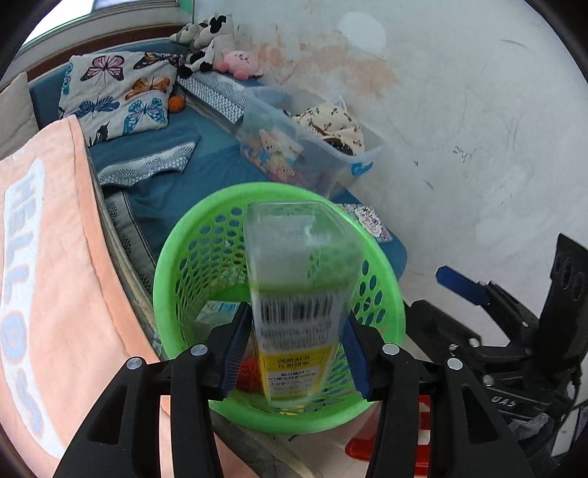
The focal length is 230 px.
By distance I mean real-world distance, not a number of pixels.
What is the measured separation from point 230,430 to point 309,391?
0.245ft

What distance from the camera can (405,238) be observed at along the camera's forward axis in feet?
2.63

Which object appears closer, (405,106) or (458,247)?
(405,106)

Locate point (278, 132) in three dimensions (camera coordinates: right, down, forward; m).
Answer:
(-0.045, -0.338, 0.589)

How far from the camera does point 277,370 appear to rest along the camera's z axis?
0.339ft

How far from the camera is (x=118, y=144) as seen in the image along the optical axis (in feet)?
1.95

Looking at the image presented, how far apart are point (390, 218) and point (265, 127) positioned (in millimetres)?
555

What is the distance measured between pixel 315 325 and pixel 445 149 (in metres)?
0.74

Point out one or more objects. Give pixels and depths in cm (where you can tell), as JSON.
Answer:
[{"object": "green perforated basket", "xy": [176, 265], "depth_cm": 17.2}, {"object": "clear plastic carton", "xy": [300, 279]}]

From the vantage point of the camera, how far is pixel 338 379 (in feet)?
0.77

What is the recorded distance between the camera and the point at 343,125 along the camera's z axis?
1.921ft

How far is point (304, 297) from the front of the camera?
82mm

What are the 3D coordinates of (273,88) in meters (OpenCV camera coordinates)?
(-0.072, -0.571, 0.651)

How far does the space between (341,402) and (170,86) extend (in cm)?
124.1

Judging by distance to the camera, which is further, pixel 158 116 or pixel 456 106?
pixel 158 116

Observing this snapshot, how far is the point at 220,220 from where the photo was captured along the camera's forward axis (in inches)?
9.41

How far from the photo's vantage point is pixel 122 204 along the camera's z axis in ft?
1.58

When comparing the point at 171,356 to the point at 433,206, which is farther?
the point at 433,206
